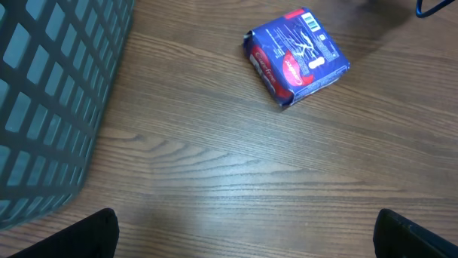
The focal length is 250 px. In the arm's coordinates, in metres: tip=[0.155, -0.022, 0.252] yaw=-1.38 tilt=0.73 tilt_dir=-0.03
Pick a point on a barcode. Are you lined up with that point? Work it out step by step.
Barcode: pixel (306, 16)
Where the gripper would land, going straight down: (204, 204)
Error right in the picture ≈ 0.143 m
Error up in the picture ≈ 0.288 m
Picture right, in the arm's axes = (cos(yaw), sin(yaw)) = (cos(-1.38), sin(-1.38)) = (0.190, -0.982)
Picture up, in the arm's axes = (-sin(yaw), cos(yaw)) = (0.982, 0.190)
Move = error right × picture right + error up × picture up = 0.143 × (0.190, -0.982) + 0.288 × (0.982, 0.190) = (0.310, -0.086) m
Target = tip + move = (0.155, -0.022) + (0.310, -0.086) = (0.465, -0.108) m
Distance to move = √(0.310² + (-0.086)²) = 0.322 m
Lined up (within 0.02 m)? 0.322 ≥ 0.02, so no
